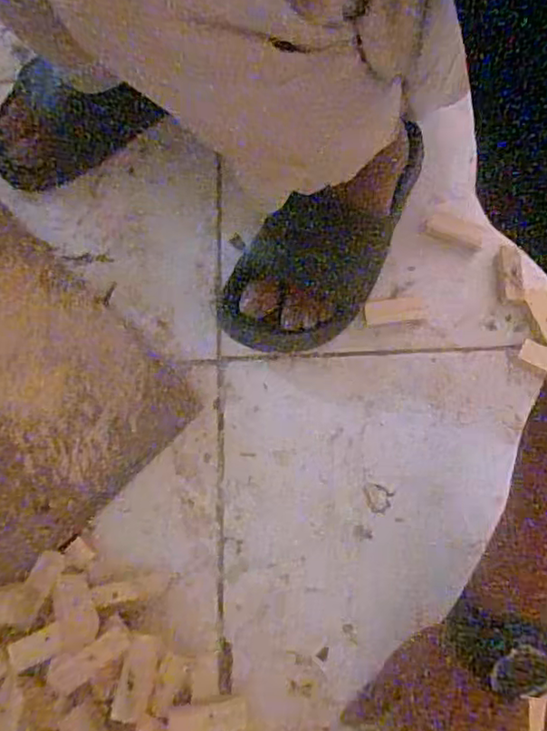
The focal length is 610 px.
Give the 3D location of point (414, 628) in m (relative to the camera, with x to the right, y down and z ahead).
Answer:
(0.106, 0.196, 0.466)

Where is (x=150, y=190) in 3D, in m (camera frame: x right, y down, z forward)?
(-0.118, -0.169, 0.586)

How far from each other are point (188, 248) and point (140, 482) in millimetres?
214

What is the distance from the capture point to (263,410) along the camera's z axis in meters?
0.52

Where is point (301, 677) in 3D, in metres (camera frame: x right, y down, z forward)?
(0.022, 0.231, 0.472)

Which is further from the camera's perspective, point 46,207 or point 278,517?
point 46,207

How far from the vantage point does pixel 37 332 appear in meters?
0.54

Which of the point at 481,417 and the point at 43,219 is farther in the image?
the point at 43,219

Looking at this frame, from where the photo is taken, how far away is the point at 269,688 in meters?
0.47

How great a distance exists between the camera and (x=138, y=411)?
51.8cm

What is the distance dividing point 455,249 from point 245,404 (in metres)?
0.24

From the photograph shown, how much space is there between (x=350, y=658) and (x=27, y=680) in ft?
0.75

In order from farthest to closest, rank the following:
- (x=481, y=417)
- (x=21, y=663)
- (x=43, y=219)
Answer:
(x=43, y=219) → (x=481, y=417) → (x=21, y=663)

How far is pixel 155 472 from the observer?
0.51 meters

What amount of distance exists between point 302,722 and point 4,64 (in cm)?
67.6

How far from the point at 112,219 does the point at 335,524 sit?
0.34 meters

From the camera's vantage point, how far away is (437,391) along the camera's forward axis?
1.709 feet

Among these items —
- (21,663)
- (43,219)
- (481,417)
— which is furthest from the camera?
(43,219)

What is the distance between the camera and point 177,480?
1.674ft

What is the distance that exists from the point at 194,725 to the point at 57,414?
250 mm

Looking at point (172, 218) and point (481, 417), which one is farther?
point (172, 218)

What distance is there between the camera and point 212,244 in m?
0.57

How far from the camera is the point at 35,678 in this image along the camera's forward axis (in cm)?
45.3
